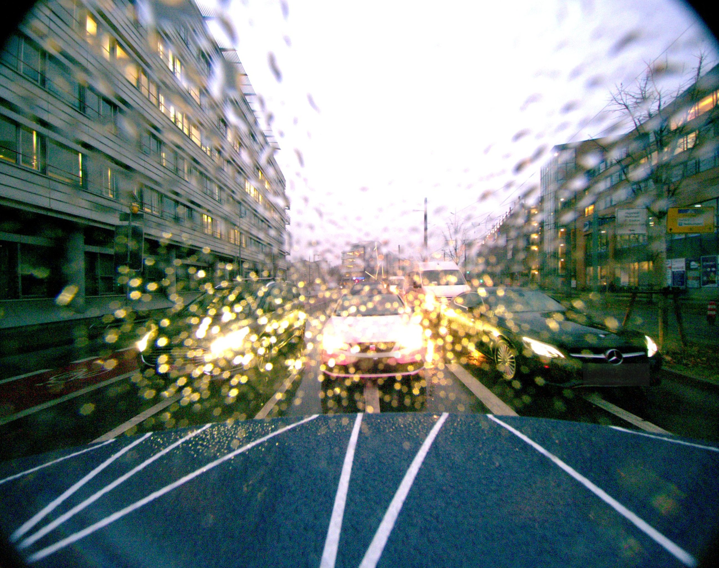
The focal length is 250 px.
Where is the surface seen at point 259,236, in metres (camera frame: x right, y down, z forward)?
(-13.20, -6.49, 32.89)

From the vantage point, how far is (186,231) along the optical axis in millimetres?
17695

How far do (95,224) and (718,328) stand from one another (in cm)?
2503

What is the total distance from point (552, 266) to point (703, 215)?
3600 cm

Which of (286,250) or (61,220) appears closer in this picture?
(61,220)

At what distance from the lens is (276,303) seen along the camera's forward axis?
5856mm

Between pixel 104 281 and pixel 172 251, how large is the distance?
14.1 feet

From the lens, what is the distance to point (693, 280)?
2925 cm

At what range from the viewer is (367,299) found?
539cm

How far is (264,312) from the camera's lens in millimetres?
5048

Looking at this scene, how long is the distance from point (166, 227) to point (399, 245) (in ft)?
142

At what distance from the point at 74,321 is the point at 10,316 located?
5.75ft

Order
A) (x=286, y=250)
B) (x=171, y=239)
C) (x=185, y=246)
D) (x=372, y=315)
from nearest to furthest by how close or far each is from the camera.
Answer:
(x=372, y=315)
(x=171, y=239)
(x=185, y=246)
(x=286, y=250)

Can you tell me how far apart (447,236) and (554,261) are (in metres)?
49.0

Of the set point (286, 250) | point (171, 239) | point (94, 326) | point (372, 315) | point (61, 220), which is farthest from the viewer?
point (286, 250)

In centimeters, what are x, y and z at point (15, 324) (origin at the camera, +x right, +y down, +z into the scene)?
(-1220, 133, 891)

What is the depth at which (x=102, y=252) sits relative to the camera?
41.9 ft

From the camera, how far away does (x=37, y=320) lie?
9.64 metres

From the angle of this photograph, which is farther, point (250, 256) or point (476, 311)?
point (250, 256)

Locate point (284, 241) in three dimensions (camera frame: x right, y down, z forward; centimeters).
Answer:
(-1425, -852, 4712)

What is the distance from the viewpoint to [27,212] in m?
9.02

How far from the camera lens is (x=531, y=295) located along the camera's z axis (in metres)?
28.4

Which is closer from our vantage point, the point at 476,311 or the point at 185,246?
the point at 476,311
